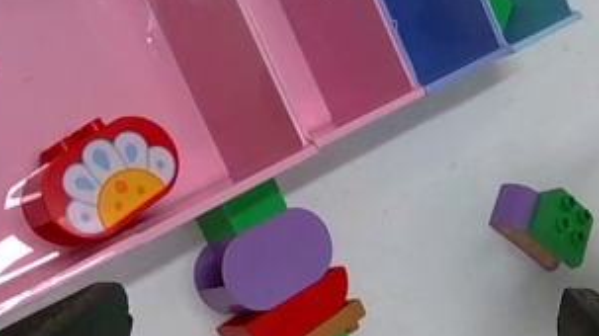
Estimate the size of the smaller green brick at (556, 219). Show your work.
Physical size ≈ 4.3 cm
Edge pixels: (536, 202), (586, 244)
Apparent size = √((586 - 536)² + (244 - 202)²) = 65 px
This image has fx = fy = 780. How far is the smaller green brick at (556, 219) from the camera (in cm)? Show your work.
Distance = focal length · physical size / apparent size = 780 · 4.3 / 65 = 51.6 cm
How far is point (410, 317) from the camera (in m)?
0.455
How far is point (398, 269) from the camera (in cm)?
45.5
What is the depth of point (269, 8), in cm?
42.3
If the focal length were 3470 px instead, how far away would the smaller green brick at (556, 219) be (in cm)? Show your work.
Distance = focal length · physical size / apparent size = 3470 · 4.3 / 65 = 229.6 cm
